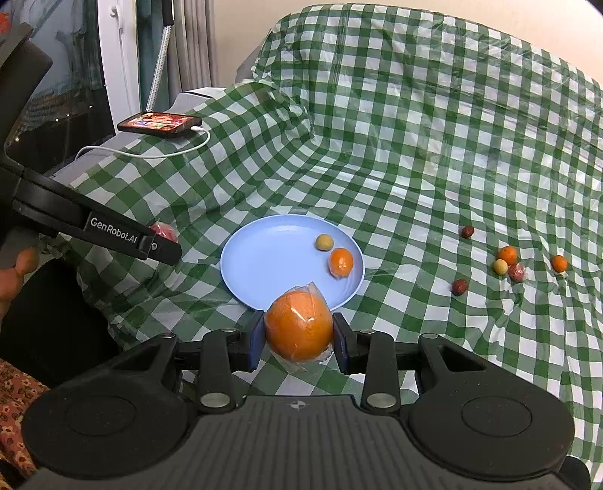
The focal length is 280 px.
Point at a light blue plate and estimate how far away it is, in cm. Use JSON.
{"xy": [273, 256], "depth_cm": 42.1}
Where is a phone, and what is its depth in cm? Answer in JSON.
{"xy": [164, 124], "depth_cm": 40.1}
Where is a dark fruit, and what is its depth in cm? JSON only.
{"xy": [459, 286], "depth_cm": 36.7}
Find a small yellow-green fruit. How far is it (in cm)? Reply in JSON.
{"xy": [325, 244], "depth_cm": 42.7}
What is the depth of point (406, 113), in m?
0.588
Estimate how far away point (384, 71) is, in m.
0.565
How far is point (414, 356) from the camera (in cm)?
8.7
